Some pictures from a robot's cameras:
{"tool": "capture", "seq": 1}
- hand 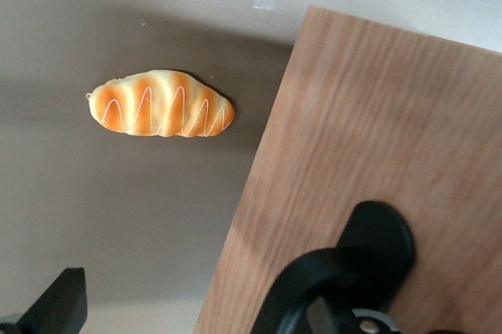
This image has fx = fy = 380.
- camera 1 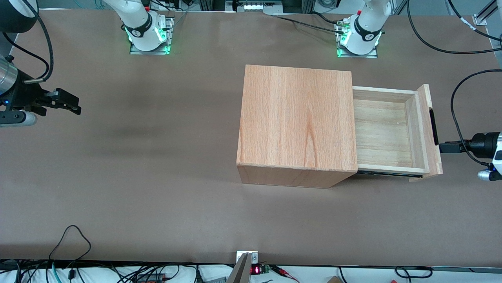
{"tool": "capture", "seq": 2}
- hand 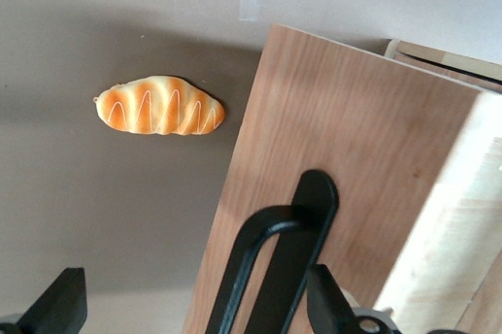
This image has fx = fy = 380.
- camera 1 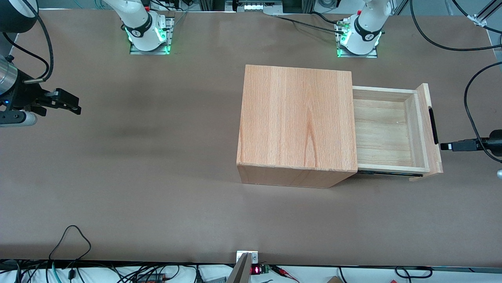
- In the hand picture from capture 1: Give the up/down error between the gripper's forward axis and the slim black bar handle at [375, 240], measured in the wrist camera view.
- Roughly 1.9 cm up.
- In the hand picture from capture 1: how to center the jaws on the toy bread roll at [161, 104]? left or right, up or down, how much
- 4.0 cm to the left and 4.9 cm up.
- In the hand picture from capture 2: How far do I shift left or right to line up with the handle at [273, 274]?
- Estimate: 3.8 cm to the right.
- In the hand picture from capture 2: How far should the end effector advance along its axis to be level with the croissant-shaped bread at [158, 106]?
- Roughly 22.4 cm ahead of the tips.
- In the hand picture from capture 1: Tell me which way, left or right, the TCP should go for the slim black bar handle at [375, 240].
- Confirmed: right.
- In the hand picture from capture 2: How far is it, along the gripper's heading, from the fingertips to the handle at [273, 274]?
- 2.5 cm forward.
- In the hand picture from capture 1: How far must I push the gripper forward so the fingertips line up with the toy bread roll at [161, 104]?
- 17.7 cm ahead.
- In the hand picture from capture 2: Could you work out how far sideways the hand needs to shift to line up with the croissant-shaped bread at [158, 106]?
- Maybe 5.0 cm to the left.
